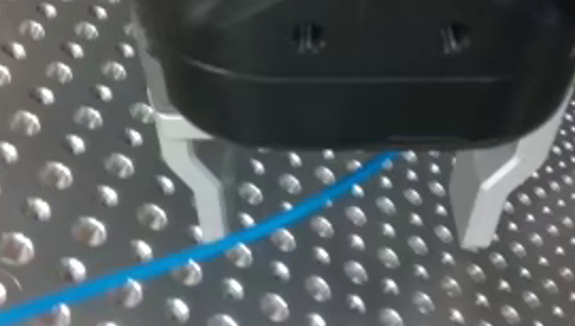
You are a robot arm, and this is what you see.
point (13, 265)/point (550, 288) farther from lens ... Point (550, 288).
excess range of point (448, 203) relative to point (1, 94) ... 9 centimetres.
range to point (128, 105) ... 22 centimetres.
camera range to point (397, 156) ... 28 centimetres.
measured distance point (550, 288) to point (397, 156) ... 9 centimetres.
